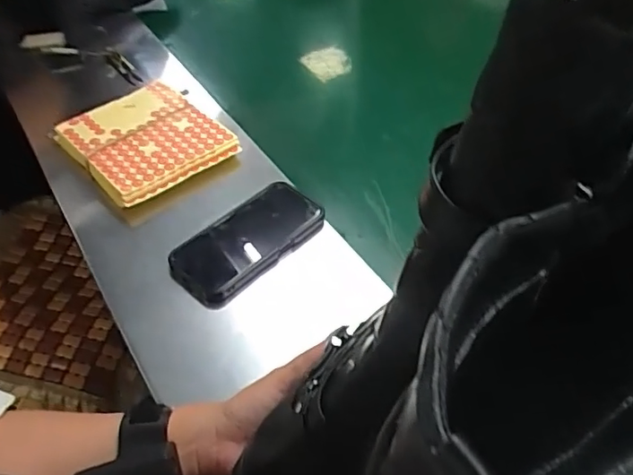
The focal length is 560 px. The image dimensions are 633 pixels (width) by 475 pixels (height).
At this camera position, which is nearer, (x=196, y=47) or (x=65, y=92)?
(x=65, y=92)

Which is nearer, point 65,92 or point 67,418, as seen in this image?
point 67,418

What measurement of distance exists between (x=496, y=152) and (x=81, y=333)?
78.0 cm

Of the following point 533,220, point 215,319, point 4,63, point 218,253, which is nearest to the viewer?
point 533,220

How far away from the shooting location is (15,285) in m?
0.90

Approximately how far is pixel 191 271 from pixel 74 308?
0.38 meters

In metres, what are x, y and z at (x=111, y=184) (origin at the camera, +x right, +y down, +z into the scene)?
(-0.228, -0.059, 0.623)

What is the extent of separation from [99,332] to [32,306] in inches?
4.96

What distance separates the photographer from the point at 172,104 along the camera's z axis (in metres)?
0.71

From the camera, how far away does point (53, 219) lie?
0.97m

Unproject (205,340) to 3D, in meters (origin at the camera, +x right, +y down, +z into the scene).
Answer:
(-0.156, 0.145, 0.789)

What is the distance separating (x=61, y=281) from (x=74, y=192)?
6.93 inches

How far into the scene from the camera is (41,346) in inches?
31.68

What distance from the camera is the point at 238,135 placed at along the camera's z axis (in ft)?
2.32

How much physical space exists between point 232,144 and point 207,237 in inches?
5.73

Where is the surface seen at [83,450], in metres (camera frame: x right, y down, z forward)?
(-0.167, 0.153, 0.400)

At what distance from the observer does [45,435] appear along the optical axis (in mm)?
412

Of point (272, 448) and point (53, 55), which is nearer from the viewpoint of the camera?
point (272, 448)

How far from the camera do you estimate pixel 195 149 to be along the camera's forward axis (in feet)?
2.20

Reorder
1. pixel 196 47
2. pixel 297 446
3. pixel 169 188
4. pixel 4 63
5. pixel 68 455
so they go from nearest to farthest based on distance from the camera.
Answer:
1. pixel 297 446
2. pixel 68 455
3. pixel 169 188
4. pixel 4 63
5. pixel 196 47

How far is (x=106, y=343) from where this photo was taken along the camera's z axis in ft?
2.65

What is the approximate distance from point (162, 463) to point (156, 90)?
0.51 metres

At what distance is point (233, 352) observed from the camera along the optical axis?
2.591 ft
